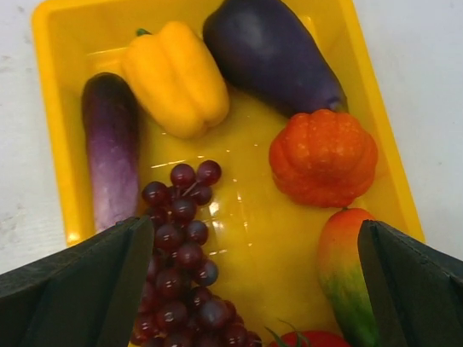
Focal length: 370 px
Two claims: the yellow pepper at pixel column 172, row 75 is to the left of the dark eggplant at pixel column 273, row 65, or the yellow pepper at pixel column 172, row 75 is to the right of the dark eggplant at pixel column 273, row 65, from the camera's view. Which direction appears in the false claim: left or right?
right
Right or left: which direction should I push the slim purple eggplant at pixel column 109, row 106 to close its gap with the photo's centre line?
right
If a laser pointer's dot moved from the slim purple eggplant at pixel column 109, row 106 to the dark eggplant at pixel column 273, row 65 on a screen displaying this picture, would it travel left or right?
right
